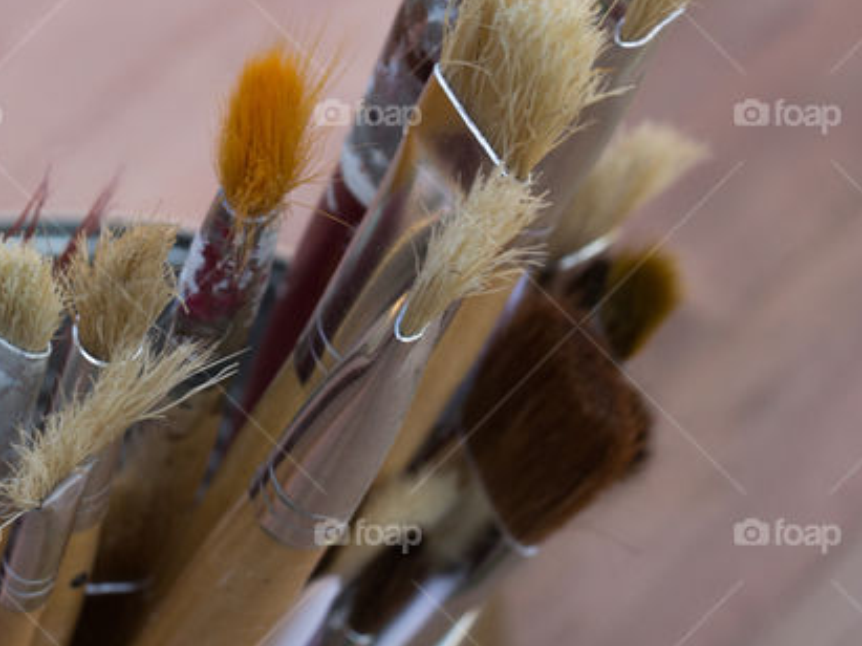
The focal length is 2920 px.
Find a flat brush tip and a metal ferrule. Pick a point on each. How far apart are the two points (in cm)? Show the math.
Flat brush tip: pixel (267, 133), depth ≈ 29.8 cm
Metal ferrule: pixel (399, 223), depth ≈ 29.5 cm
Offset across the image ≈ 1.6 cm
Depth offset = 29.8 - 29.5 = 0.3 cm
Total distance = √(offset across the image² + depth offset²) = √(1.6² + 0.3²) = 1.6 cm
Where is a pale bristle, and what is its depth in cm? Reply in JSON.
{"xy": [525, 53], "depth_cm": 27.5}
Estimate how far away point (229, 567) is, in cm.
30.1
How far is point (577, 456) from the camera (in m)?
0.327
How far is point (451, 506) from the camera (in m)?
0.337
